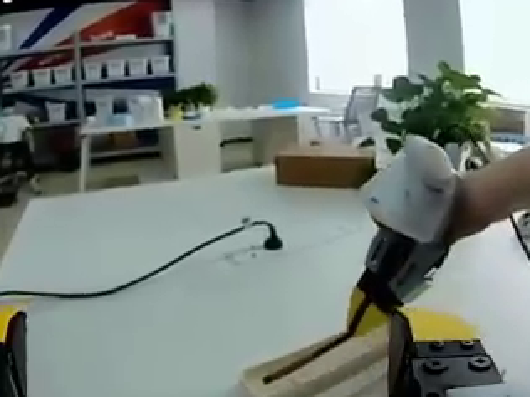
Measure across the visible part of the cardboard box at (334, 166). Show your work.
True span ≈ 27.8 cm
Opposite edges: (275, 166), (373, 166)
Span in the image = 373 - 275 = 98 px
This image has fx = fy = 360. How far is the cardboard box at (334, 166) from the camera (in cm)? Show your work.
Depth = focal length * true span / span in the image = 360 * 27.8 / 98 = 102.1 cm
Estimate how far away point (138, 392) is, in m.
0.314
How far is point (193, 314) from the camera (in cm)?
45.9
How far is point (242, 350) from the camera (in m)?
0.378
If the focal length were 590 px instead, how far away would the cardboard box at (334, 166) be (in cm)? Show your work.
Depth = focal length * true span / span in the image = 590 * 27.8 / 98 = 167.4 cm
